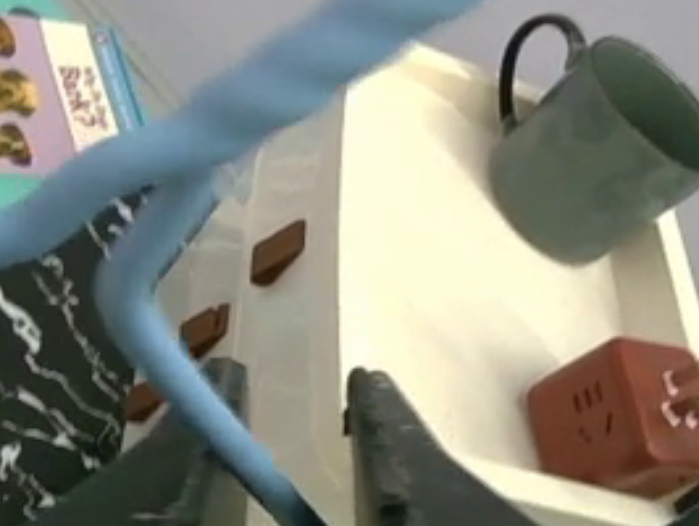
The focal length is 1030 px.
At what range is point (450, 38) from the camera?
0.741 m

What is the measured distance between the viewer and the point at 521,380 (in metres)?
0.475

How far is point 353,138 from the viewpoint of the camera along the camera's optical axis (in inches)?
19.66

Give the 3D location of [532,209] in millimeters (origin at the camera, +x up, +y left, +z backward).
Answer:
(28, -95, -539)

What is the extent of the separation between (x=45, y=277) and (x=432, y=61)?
288 millimetres

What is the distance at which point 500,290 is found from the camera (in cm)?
50.9

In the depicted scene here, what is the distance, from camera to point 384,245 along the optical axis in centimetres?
46.9

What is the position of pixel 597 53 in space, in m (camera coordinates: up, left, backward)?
(0.107, -0.127, -0.528)

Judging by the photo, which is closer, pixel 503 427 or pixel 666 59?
pixel 503 427

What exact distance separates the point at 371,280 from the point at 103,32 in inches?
18.49

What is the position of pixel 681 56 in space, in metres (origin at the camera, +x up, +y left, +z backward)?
(0.132, -0.213, -0.662)

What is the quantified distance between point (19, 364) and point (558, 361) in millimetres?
322

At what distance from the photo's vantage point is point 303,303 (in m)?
0.466

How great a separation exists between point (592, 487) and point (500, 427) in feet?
0.151

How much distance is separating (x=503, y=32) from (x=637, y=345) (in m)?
0.346

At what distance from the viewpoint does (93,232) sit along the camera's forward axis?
2.321 feet

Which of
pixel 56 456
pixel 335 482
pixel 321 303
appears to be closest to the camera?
pixel 335 482

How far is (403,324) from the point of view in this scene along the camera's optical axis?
444 millimetres

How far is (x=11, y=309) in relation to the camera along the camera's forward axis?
0.634 metres

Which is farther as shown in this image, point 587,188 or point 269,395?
point 587,188

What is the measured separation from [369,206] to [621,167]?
12.7 centimetres

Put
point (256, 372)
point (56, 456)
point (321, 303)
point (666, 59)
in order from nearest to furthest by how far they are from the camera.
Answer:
point (321, 303) < point (256, 372) < point (56, 456) < point (666, 59)

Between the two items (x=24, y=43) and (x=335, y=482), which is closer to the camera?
(x=335, y=482)
